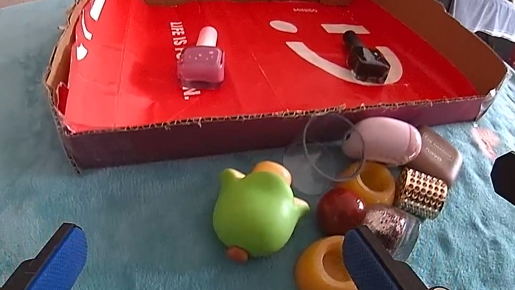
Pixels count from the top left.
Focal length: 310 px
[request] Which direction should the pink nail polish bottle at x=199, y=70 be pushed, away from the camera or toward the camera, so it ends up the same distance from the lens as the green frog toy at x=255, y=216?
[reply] Toward the camera.
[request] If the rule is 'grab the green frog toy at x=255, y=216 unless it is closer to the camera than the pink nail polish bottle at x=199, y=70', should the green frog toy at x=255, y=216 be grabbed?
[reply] No.
